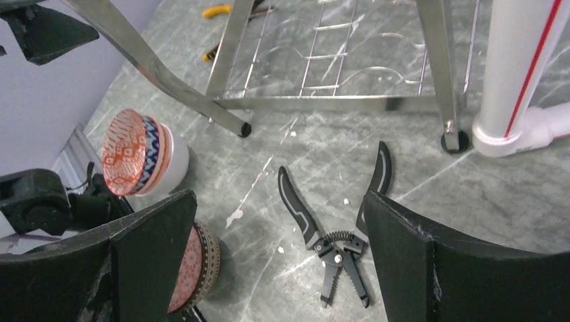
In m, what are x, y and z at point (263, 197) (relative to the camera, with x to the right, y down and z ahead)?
(-0.033, 0.048, 0.369)

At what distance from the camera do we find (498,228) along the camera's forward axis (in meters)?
0.242

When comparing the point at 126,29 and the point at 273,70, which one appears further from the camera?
the point at 273,70

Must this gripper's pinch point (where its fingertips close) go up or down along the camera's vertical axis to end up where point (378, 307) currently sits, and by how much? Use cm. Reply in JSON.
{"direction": "down", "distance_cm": 12.0}

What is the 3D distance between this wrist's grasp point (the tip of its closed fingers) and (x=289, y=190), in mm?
192

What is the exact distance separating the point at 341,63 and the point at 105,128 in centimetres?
53.3

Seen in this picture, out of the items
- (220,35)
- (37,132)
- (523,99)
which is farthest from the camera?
(37,132)

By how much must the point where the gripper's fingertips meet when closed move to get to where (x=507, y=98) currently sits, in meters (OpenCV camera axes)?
(0.125, -0.052, 0.010)

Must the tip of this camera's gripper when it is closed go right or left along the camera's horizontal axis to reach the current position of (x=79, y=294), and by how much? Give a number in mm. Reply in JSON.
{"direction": "left", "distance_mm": 44}

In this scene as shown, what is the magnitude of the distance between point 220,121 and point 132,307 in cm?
29.6

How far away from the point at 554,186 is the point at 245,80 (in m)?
0.381

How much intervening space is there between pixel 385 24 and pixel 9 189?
54.7cm

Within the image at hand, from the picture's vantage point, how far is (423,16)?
14.7cm

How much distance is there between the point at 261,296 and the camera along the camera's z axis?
1.092 feet

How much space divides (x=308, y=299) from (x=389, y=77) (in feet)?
0.847

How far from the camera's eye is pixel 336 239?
0.304 m

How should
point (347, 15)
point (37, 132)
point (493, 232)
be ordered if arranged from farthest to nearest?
point (37, 132), point (347, 15), point (493, 232)

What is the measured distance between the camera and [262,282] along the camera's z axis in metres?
0.337

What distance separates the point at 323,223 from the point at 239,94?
237mm

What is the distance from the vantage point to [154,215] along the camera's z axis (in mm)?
106

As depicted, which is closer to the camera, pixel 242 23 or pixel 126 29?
pixel 126 29

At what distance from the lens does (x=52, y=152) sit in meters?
0.676

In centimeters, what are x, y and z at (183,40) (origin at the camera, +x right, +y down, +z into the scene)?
(-20.7, -23.1, 56.2)

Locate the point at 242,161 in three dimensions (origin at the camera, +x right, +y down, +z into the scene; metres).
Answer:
(-0.066, 0.002, 0.403)

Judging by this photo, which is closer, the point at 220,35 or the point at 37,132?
the point at 220,35

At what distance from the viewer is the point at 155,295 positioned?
0.350ft

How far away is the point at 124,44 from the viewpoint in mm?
221
